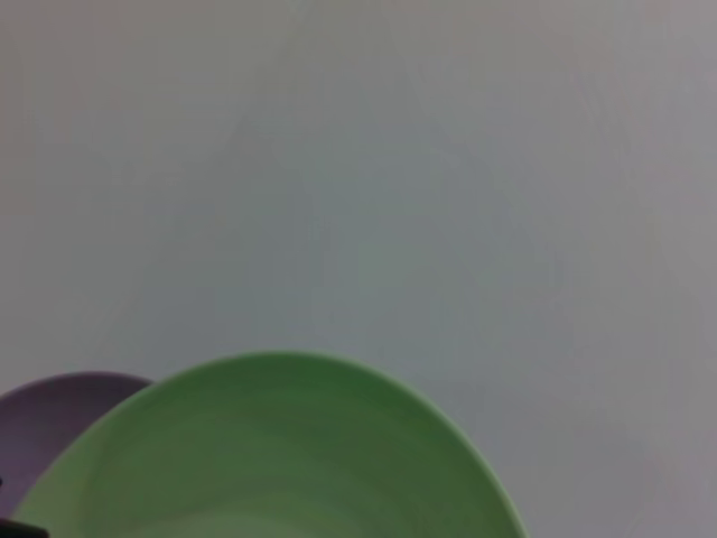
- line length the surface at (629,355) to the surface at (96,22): 61.5 centimeters
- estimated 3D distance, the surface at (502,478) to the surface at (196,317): 29.7 centimeters
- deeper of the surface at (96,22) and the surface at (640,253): The surface at (96,22)
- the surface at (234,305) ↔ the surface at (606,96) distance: 39.7 centimeters
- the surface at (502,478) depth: 54.3 centimeters
